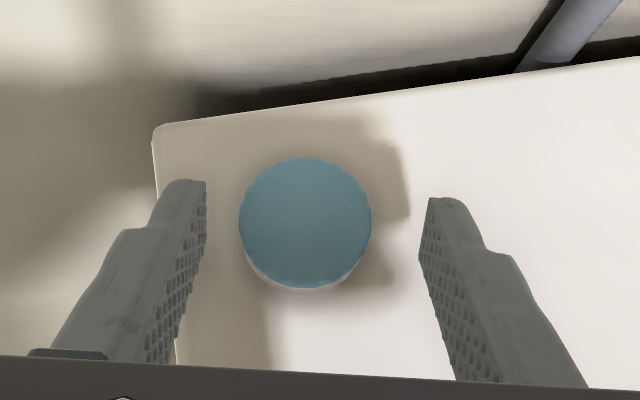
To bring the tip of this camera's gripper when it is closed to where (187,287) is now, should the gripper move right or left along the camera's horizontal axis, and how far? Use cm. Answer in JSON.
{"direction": "left", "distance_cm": 3.0}

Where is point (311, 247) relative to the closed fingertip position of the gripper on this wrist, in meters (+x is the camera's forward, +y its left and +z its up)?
(0.005, 0.001, -0.008)

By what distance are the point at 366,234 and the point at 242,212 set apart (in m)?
0.037

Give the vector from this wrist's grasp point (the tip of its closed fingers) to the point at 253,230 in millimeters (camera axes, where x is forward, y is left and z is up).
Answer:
(6, 18, -3)

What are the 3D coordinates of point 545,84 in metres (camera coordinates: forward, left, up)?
(0.215, -0.084, 0.043)

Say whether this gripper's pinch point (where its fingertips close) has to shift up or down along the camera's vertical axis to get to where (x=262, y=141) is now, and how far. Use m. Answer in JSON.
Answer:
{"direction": "up", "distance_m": 0.026}

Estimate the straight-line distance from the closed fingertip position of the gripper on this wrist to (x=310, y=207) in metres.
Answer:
0.010

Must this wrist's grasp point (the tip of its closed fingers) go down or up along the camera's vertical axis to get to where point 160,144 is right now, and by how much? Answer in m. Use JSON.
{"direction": "up", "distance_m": 0.025}

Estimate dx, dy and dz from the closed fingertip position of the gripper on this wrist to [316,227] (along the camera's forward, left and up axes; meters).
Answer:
(0.007, 0.000, -0.003)

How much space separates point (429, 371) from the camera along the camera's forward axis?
18.0 cm

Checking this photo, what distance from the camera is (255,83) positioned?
230 mm

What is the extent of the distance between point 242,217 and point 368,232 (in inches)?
1.47

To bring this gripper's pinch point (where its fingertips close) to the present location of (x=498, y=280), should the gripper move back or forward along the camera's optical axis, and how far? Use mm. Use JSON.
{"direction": "back", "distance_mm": 41}

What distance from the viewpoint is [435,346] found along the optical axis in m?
0.182

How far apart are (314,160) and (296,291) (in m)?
0.040

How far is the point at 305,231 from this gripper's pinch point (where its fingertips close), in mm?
8

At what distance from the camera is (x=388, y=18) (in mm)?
206

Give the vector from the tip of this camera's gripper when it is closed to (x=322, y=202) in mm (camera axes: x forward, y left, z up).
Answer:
(10, -2, 5)

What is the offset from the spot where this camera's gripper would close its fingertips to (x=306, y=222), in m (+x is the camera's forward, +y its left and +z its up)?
(0.008, 0.003, -0.001)

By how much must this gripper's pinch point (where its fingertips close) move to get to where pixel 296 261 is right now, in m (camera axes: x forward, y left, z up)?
(0.004, 0.006, -0.012)
